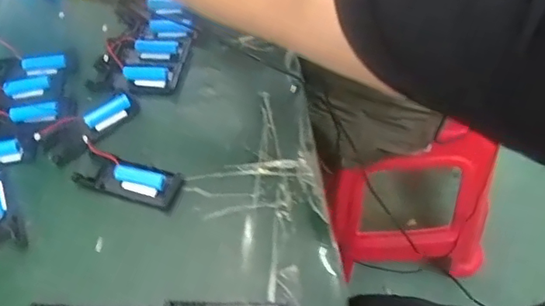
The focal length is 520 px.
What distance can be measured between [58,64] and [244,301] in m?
0.361

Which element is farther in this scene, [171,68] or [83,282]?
[171,68]

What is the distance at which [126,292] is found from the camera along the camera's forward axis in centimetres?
43.5

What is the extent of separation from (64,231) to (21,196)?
0.066 metres

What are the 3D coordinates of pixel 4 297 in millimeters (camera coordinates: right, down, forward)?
(-227, 122, 439)

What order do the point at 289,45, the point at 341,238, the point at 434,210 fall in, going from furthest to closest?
1. the point at 434,210
2. the point at 341,238
3. the point at 289,45

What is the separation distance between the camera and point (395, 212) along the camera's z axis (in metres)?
1.250

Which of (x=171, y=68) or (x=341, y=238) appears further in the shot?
(x=341, y=238)

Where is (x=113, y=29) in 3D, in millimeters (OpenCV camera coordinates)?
(-198, -154, 646)

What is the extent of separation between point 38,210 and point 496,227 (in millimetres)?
751

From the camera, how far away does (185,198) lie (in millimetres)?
486

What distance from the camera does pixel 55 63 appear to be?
1.954ft

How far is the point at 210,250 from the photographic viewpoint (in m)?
0.454

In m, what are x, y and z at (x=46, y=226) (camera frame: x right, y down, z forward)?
(-0.209, 0.068, 0.480)

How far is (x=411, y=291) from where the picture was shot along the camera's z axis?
1177 mm

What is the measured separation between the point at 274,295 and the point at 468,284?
851 mm

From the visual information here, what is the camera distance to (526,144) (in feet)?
0.963

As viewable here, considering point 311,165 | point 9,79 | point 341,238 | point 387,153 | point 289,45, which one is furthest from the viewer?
point 341,238

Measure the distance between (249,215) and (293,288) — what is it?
0.259 ft

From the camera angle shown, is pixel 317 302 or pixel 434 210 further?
pixel 434 210

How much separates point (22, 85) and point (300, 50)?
360 mm

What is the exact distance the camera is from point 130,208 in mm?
481

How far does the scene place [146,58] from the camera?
0.599 meters
